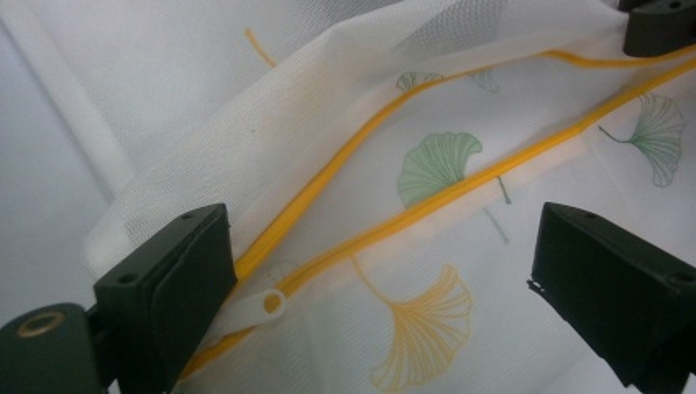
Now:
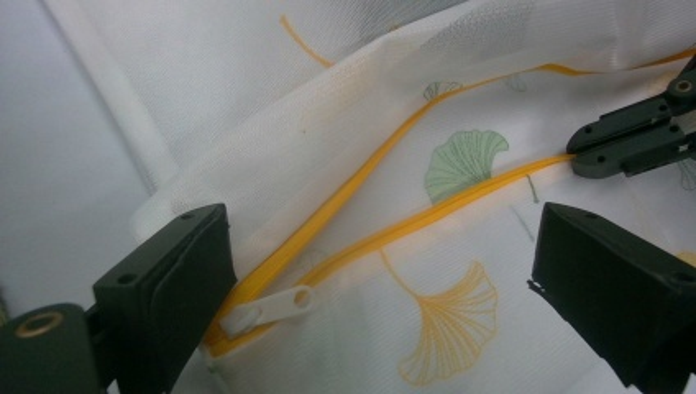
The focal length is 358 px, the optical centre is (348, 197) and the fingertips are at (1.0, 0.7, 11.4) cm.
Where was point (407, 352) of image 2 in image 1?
[379, 360]
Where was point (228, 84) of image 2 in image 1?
[190, 94]
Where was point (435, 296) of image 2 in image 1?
[408, 301]
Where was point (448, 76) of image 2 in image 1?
[422, 66]
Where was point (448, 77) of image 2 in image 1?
[423, 67]
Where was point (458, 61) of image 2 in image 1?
[428, 51]
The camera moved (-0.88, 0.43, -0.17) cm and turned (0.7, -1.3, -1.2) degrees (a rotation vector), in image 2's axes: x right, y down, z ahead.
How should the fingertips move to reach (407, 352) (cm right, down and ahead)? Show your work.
Same point in image 1: (379, 360)
Lens distortion: small
With the camera's turn undone = (379, 360) rotated by (-0.7, 1.3, 1.2) degrees = (384, 366)
Shift in x = 384 − 407 = -23 px
Pixels from centre = 384 − 348 = 36 px
Depth = (focal length × move right − pixels from centre × move ahead) / shift = (358 × (-0.88) − 36 × (-0.17)) / (-23) = (-315.04 − (-6.12)) / (-23) = -308.92 / (-23) = 13.4 cm
Right of the camera = (x − centre x) × depth / focal length = (407 − 348) × 13.4 / 358 = 2.2 cm
Down from the camera = (y − centre y) × depth / focal length = (352 − 197) × 13.4 / 358 = 5.8 cm
From the fingertips = (right, down, depth) − fingertips = (2.2, 5.8, 13.4) − (1.0, 0.7, 11.4) = (1.2, 5.1, 2.0) cm
If I closed now, would that point be between the fingertips? no
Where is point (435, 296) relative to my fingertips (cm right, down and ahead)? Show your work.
Same point in image 1: (408, 301)
Lens distortion: small
With the camera's turn undone = (408, 301) rotated by (-0.7, 1.3, 1.2) degrees = (414, 308)
Shift in x = 414 − 435 = -21 px
Pixels from centre = 414 − 348 = 66 px
Depth = (focal length × move right − pixels from centre × move ahead) / shift = (358 × (-0.88) − 66 × (-0.17)) / (-21) = (-315.04 − (-11.22)) / (-21) = -303.82 / (-21) = 14.5 cm
Right of the camera = (x − centre x) × depth / focal length = (435 − 348) × 14.5 / 358 = 3.5 cm
Down from the camera = (y − centre y) × depth / focal length = (296 − 197) × 14.5 / 358 = 4.0 cm
From the fingertips = (right, down, depth) − fingertips = (3.5, 4.0, 14.5) − (1.0, 0.7, 11.4) = (2.5, 3.3, 3.1) cm
If I closed now, would that point be between the fingertips? no
